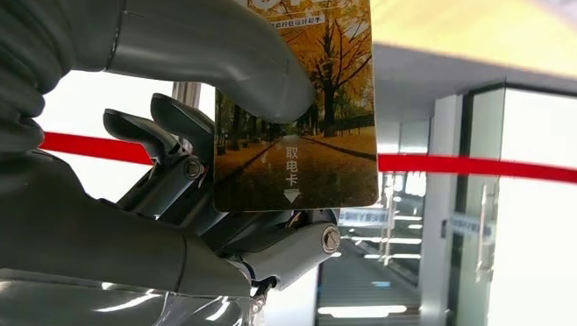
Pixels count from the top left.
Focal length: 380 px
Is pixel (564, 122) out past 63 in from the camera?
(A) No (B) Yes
(B) Yes
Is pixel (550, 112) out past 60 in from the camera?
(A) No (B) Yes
(B) Yes
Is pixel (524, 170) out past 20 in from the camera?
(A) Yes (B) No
(A) Yes
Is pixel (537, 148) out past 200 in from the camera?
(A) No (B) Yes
(A) No
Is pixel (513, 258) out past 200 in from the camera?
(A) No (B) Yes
(A) No
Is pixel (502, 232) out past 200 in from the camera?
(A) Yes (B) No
(B) No
